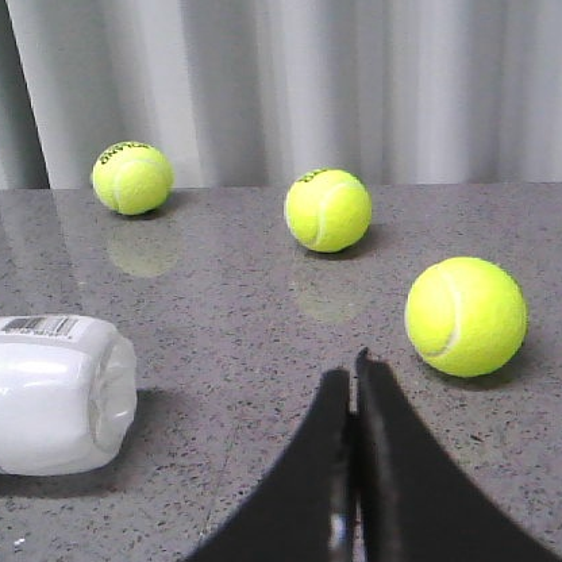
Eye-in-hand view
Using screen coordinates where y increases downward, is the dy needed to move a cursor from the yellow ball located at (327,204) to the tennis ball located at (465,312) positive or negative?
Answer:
positive
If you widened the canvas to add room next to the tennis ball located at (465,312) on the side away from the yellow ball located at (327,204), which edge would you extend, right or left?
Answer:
right
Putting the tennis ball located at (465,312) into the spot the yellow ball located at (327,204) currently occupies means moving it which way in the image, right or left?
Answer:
left
